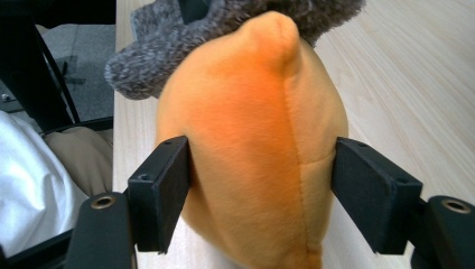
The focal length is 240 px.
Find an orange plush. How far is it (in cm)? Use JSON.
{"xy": [250, 100], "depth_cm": 8.1}
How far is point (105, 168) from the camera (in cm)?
29.9
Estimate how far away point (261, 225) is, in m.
0.10
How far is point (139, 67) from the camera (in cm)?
13.7
